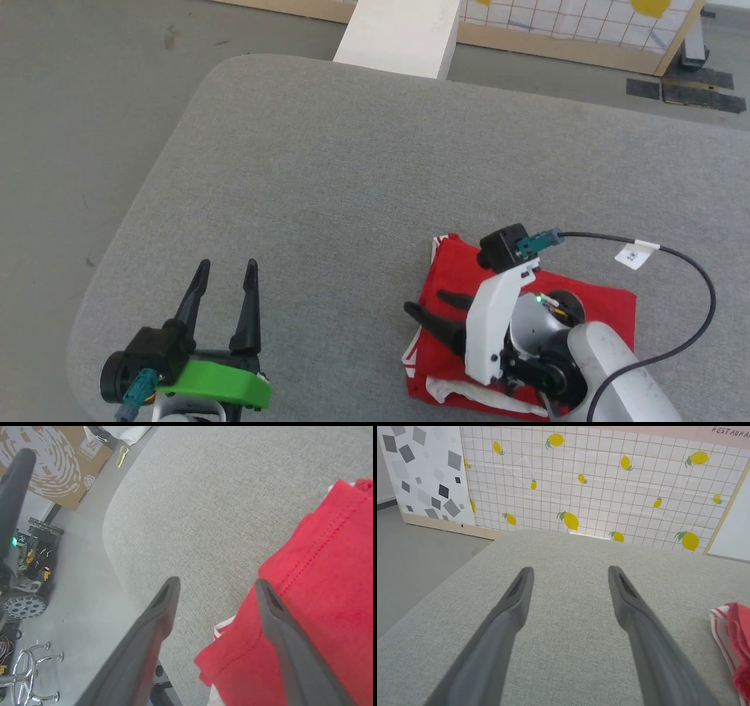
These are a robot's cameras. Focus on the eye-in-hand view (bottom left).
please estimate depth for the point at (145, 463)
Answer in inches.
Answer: About 13.7 in.
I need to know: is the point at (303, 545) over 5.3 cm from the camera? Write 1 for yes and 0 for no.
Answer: 1
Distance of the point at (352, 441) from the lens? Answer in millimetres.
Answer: Its depth is about 136 mm.
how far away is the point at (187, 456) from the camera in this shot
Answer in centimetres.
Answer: Estimated at 26.9 cm.
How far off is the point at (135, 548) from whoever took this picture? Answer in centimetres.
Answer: Roughly 29.7 cm.
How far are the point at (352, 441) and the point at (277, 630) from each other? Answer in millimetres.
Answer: It's about 174 mm.
